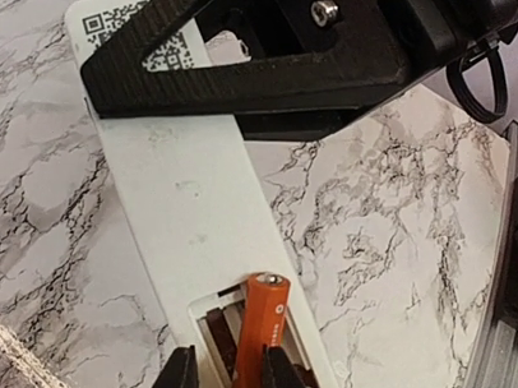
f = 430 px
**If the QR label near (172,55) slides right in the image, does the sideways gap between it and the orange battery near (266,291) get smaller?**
yes

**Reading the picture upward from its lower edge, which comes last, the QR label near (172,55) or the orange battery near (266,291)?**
the QR label

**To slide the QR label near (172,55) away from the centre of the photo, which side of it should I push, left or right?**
right

